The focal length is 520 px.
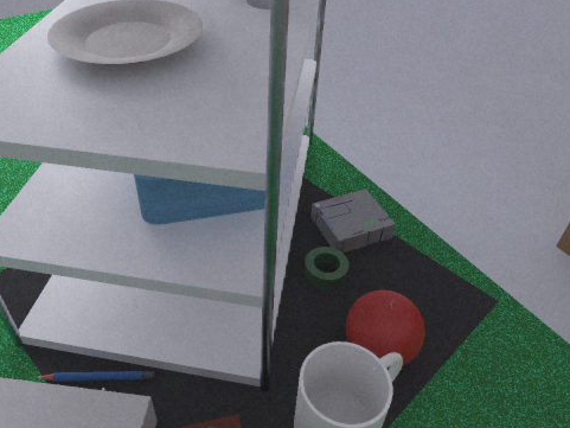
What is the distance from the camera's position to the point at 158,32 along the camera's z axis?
493mm

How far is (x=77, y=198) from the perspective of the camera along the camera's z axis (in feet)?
1.702

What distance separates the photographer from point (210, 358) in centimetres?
54.8

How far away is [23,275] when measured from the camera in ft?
2.070

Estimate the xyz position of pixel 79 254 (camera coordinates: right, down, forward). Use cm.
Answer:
(-18.8, 3.7, 46.5)

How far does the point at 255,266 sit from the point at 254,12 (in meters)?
0.273

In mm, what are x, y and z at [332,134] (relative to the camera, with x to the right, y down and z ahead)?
(202, -343, 2241)

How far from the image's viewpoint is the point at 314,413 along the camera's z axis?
439 mm

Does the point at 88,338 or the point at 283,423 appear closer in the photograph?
the point at 283,423

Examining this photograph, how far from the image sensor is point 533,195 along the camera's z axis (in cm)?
200.8

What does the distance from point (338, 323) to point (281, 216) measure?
16.7 cm

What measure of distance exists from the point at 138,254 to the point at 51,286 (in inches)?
7.93

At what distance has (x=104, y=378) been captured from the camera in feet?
1.751

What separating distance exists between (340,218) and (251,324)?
7.70 inches

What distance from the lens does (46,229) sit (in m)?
0.485
